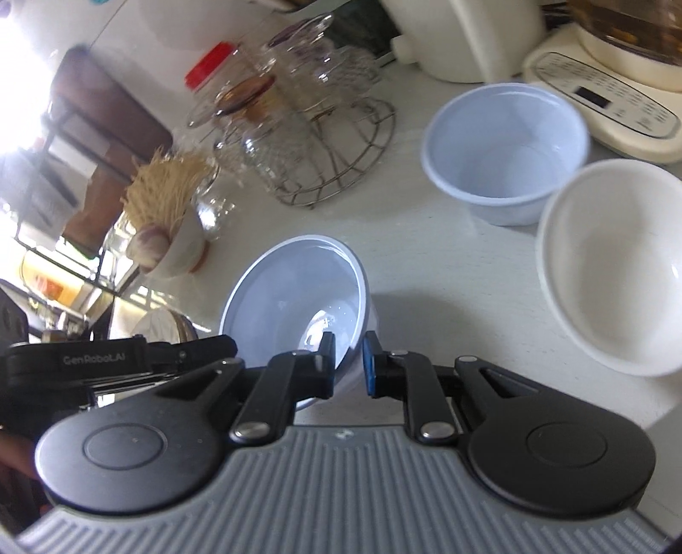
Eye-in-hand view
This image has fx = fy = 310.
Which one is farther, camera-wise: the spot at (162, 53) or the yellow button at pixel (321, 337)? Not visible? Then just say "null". null
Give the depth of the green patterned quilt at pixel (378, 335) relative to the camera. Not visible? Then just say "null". null
depth from camera for the spot at (432, 24) 0.228 m
Depth ordering question: the white bowl at pixel (614, 264) in front of the spot at (118, 46) relative to the camera? Yes or no? Not visible? Then just say "null". yes
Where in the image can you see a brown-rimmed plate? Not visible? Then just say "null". null
Find the distance between the spot at (533, 467) and the camera. 0.039 m
